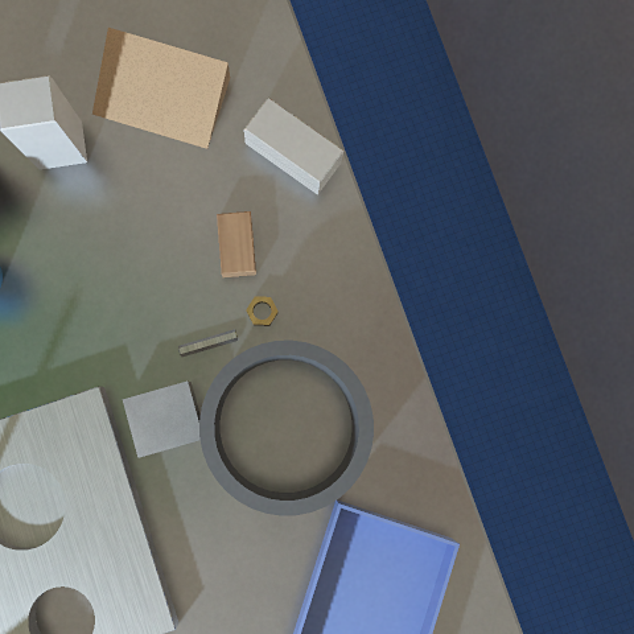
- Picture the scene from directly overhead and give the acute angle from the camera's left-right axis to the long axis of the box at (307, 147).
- ~36°
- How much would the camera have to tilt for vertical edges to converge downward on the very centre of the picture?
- ~6°
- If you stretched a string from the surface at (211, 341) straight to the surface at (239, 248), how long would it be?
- ~5.5 cm
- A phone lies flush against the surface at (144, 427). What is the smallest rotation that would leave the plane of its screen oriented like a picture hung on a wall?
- ~90°
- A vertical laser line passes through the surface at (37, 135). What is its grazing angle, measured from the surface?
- ~0°
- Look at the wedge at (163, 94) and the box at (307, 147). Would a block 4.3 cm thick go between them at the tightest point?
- No
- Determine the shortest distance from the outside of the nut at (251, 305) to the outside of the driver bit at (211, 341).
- ~1.0 cm
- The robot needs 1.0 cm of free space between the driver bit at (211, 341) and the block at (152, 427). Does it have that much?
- Yes
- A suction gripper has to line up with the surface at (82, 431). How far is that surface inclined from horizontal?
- ~0°
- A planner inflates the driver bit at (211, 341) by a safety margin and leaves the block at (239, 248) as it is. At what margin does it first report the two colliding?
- ~3.1 cm
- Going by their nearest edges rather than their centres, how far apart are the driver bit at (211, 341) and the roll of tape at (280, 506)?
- ~1.0 cm
